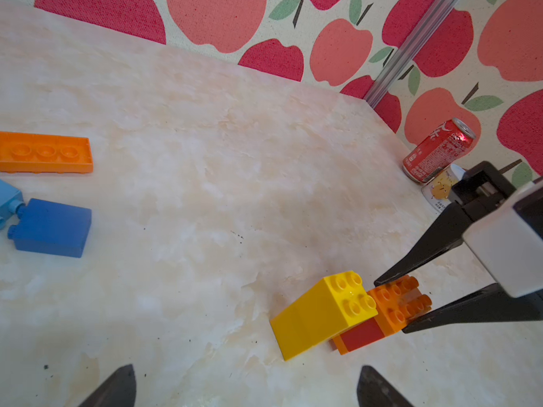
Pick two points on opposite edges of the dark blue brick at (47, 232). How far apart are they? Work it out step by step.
True size ~ 3.4 cm
Edge pixels: (44, 252), (54, 202)
Apparent size = sqrt((54 - 44)**2 + (252 - 202)**2) = 51 px
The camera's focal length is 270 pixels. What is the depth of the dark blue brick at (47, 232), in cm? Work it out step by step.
Depth = focal length * true size / apparent size = 270 * 3.4 / 51 = 18.0 cm
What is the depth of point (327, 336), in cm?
17.7
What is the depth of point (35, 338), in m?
0.157
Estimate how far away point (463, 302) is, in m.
0.188
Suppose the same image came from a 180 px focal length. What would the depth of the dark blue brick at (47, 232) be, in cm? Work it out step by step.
Depth = focal length * true size / apparent size = 180 * 3.4 / 51 = 12.0 cm
